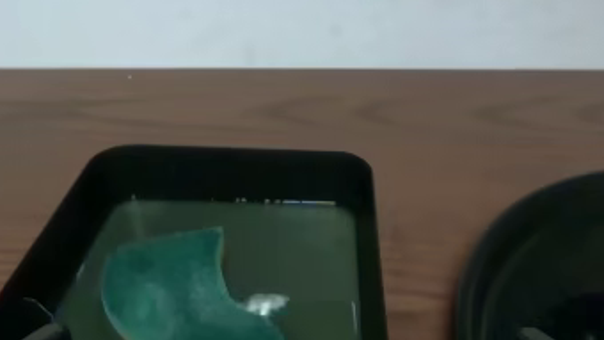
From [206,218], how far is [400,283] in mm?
135

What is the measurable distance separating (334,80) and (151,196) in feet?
0.81

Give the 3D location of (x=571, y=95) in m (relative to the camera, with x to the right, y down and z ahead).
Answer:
(0.260, -0.072, 0.557)

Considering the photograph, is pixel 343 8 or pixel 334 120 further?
pixel 343 8

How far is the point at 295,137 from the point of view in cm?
48.3

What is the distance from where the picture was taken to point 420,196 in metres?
0.41

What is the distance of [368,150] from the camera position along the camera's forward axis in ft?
1.53

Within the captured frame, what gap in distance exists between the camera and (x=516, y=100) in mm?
546

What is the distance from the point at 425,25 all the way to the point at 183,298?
399mm

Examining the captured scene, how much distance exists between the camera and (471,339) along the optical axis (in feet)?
0.94

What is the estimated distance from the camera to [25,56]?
59.1cm

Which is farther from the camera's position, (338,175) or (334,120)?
(334,120)

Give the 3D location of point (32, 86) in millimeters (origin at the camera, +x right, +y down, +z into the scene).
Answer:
(-269, -84, 569)

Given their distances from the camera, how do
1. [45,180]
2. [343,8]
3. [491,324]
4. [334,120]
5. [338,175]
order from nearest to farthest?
1. [491,324]
2. [338,175]
3. [45,180]
4. [334,120]
5. [343,8]

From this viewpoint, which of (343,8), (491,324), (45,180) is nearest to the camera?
(491,324)

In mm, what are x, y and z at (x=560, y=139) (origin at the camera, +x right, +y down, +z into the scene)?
(216, -25, 484)

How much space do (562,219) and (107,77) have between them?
1.452 ft

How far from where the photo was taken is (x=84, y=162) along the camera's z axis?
17.69 inches

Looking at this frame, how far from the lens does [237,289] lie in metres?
0.33

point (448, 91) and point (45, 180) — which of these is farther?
point (448, 91)

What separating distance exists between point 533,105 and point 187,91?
32.7cm

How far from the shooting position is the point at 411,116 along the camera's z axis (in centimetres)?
51.6

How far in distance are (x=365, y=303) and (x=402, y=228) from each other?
0.08 m
